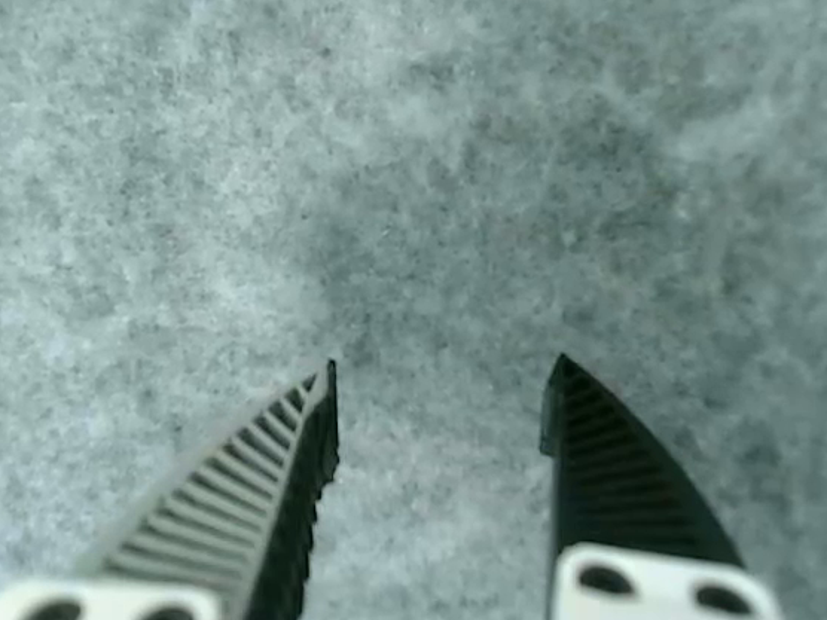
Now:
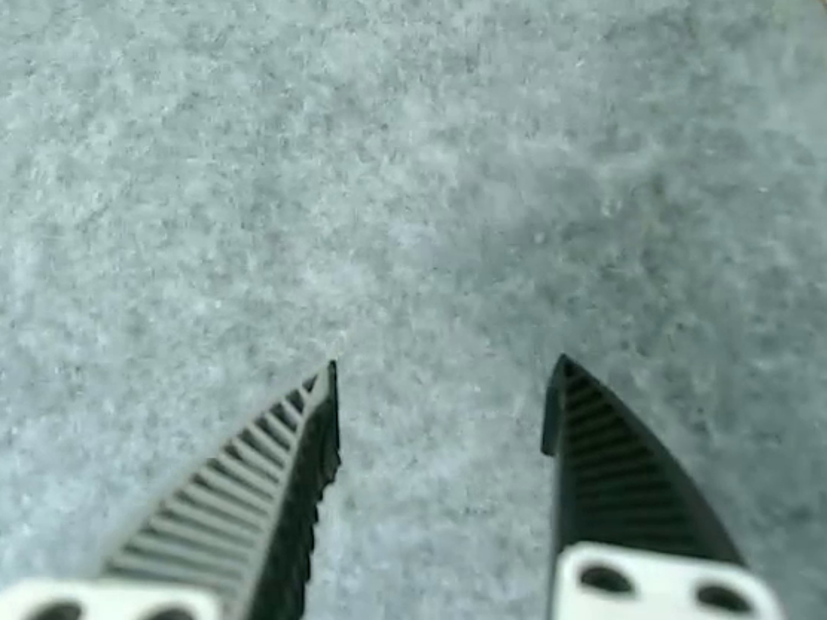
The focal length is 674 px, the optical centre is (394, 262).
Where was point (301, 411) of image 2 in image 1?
on the gripper
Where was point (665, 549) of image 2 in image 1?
on the gripper
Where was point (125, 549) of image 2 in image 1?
on the gripper
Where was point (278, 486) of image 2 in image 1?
on the gripper
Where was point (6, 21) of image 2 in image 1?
out of view
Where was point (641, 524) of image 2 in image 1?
on the gripper
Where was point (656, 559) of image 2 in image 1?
on the gripper
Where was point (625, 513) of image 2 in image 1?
on the gripper
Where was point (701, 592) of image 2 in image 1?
on the gripper
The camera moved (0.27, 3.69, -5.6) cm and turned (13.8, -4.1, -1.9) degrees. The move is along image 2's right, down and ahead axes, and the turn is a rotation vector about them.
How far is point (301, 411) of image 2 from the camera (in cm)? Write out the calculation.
In image 1: it moves with the camera, so can't triangulate
Depth by eye ≈ 11.0 cm
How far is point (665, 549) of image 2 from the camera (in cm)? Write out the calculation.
In image 1: it moves with the camera, so can't triangulate
Depth by eye ≈ 7.8 cm
